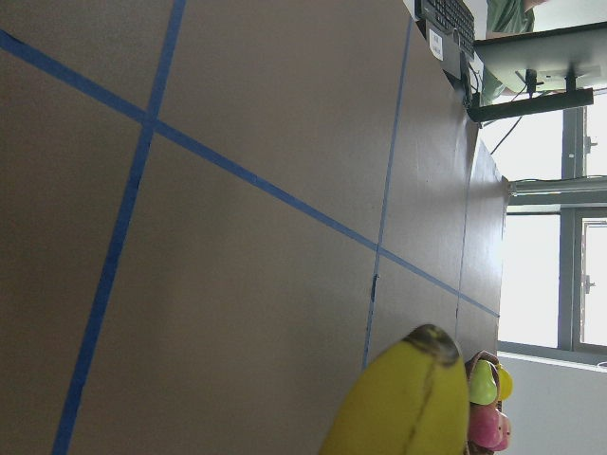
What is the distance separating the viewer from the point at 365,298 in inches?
23.55

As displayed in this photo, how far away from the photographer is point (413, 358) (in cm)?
13.0

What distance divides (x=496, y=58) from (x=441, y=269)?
0.497m

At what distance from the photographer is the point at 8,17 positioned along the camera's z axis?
0.248 meters

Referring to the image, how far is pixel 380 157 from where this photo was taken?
2.077 ft

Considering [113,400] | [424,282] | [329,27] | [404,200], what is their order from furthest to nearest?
1. [424,282]
2. [404,200]
3. [329,27]
4. [113,400]

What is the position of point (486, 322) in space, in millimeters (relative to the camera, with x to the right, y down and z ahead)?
(462, 237, 1114)

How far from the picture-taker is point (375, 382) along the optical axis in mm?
127

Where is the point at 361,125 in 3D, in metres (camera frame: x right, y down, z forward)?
(0.077, -0.138, 0.585)

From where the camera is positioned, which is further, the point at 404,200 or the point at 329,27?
the point at 404,200

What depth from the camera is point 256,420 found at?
0.419 m

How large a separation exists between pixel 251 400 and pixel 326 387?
13.2 cm

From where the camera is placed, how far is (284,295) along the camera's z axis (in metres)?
0.453

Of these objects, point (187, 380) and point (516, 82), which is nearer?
point (187, 380)

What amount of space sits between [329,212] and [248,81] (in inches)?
7.23

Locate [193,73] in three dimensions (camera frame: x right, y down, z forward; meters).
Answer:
(-0.089, -0.126, 0.357)

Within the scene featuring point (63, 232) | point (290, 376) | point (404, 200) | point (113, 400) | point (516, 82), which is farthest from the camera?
point (516, 82)

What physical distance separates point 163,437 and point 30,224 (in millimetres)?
186

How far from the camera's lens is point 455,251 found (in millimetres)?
912

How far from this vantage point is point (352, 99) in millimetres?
564

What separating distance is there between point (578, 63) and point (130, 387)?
1077 millimetres

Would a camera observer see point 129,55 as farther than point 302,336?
No

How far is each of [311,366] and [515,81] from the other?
96.7 cm
